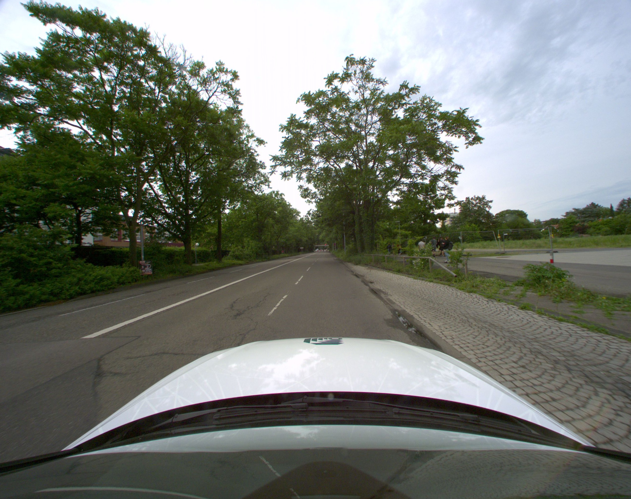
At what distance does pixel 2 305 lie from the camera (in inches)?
310

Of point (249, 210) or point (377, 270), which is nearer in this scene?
point (377, 270)

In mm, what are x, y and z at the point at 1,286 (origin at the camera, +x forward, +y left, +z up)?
(8055, 10880, -1294)

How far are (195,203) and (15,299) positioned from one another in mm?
12159

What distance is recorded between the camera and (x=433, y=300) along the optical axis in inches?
239

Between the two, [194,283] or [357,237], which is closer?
[194,283]

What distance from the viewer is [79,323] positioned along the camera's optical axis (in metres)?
5.45

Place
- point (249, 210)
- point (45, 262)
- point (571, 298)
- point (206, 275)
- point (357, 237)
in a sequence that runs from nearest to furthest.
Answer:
1. point (571, 298)
2. point (45, 262)
3. point (206, 275)
4. point (357, 237)
5. point (249, 210)

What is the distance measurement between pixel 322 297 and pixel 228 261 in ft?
74.7

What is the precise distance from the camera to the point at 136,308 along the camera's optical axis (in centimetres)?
670

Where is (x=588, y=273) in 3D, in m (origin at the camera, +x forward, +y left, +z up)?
(7.72, -8.79, -0.81)

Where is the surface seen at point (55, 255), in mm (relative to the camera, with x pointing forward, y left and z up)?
(9968, 11177, -310)

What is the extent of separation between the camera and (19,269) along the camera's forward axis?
31.7ft

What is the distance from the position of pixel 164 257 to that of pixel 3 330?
477 inches

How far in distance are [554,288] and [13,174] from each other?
1035 inches

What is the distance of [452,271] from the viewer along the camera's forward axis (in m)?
9.09

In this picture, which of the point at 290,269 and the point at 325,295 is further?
the point at 290,269

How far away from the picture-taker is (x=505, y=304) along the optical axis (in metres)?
5.22

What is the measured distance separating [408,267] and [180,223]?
18396 mm

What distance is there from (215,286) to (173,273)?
9.24 m

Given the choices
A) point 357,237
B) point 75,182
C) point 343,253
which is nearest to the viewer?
point 75,182

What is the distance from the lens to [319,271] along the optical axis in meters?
15.4

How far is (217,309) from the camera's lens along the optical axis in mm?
6112
